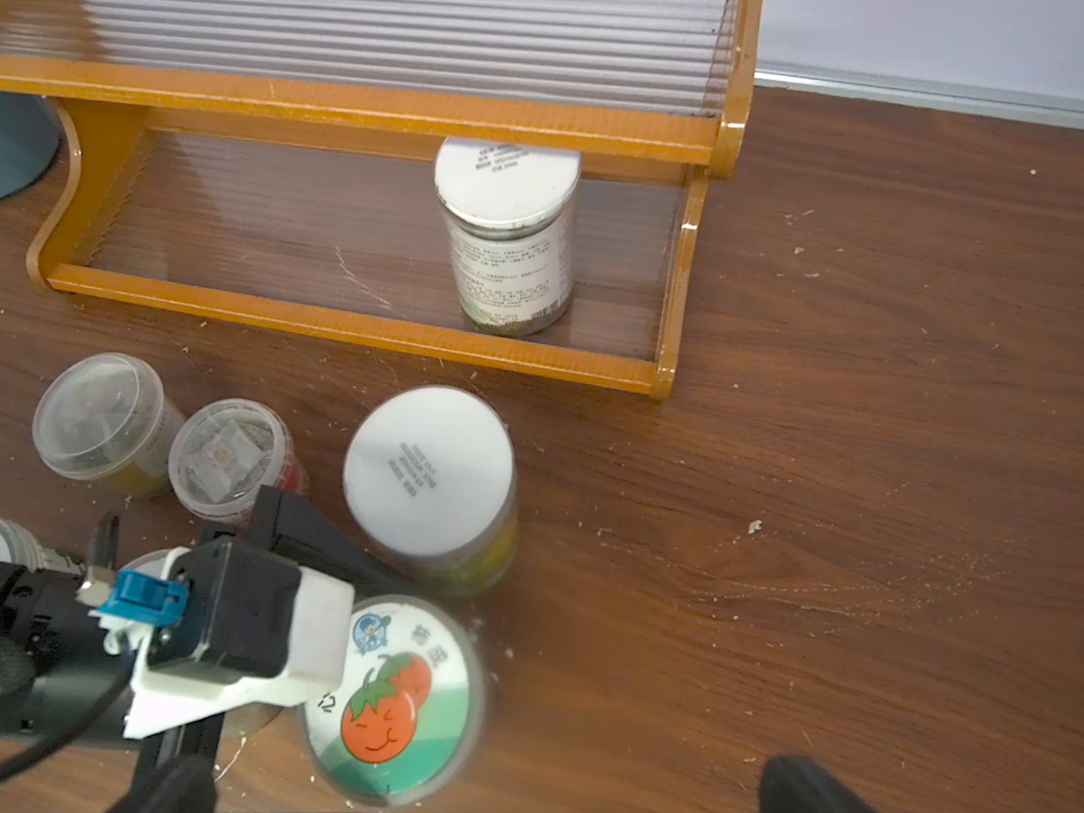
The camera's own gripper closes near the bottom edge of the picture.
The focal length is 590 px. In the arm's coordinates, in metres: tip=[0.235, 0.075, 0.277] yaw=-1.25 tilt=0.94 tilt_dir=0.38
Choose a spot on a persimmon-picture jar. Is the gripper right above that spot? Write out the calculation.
Persimmon-picture jar: pixel (392, 700)
Where the gripper would land: (502, 785)
Gap right in the picture ≈ -0.046 m
Gap up in the picture ≈ 0.031 m
Picture right, in the arm's axes = (cos(yaw), sin(yaw)) = (cos(-1.25), sin(-1.25)) = (0.315, -0.949)
Picture up, in the arm's axes = (-sin(yaw), cos(yaw)) = (0.949, 0.315)
Move = gap right · picture right + gap up · picture up = -0.046 · (0.315, -0.949) + 0.031 · (0.949, 0.315) = (0.015, 0.053) m
New position = tip + move = (0.235, 0.075) + (0.015, 0.053) = (0.250, 0.128) m
Length of the move = √(0.015² + 0.053²) = 0.055 m
Lined up (within 0.02 m)? 0.055 ≥ 0.02, so no
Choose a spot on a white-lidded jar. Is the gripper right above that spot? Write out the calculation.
White-lidded jar: pixel (432, 471)
Where the gripper would land: (502, 785)
Gap right in the picture ≈ -0.029 m
Gap up in the picture ≈ 0.130 m
Picture right, in the arm's axes = (cos(yaw), sin(yaw)) = (cos(-1.25), sin(-1.25)) = (0.315, -0.949)
Picture up, in the arm's axes = (-sin(yaw), cos(yaw)) = (0.949, 0.315)
Move = gap right · picture right + gap up · picture up = -0.029 · (0.315, -0.949) + 0.130 · (0.949, 0.315) = (0.114, 0.068) m
New position = tip + move = (0.235, 0.075) + (0.114, 0.068) = (0.349, 0.143) m
Length of the move = √(0.114² + 0.068²) = 0.133 m
Lined up (within 0.02 m)? 0.133 ≥ 0.02, so no
